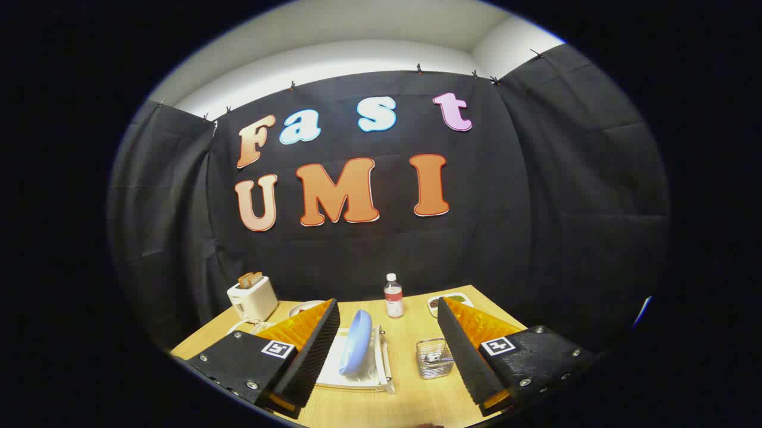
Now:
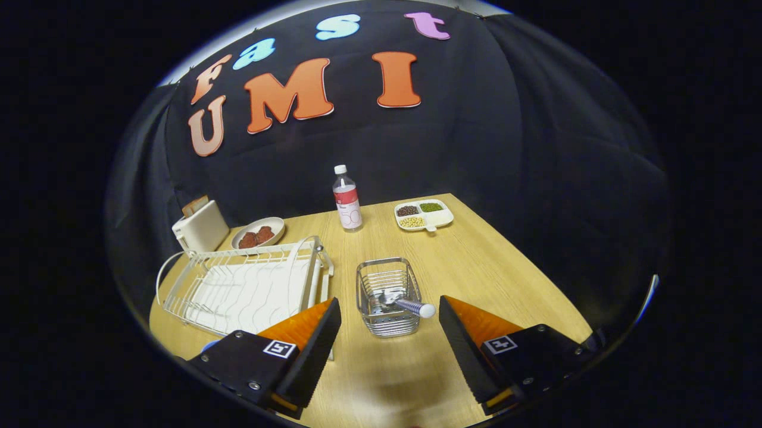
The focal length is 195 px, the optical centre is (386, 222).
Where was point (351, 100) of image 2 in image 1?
[392, 205]
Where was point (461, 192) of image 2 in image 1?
[479, 283]
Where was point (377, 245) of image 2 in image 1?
[416, 328]
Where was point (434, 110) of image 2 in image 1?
[459, 215]
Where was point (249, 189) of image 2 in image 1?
[298, 271]
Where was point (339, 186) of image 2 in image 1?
[388, 287]
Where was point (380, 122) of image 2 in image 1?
[416, 228]
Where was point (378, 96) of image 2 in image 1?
[415, 204]
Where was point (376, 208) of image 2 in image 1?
[413, 300]
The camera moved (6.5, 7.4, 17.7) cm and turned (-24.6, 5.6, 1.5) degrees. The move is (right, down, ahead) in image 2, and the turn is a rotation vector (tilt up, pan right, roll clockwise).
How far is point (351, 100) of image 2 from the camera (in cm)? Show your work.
Same point in image 1: (392, 205)
Lens distortion: too large to triangulate
Depth ~ 52.2 cm
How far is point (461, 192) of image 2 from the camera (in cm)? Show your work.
Same point in image 1: (479, 283)
Lens distortion: too large to triangulate
Depth ~ 73.3 cm
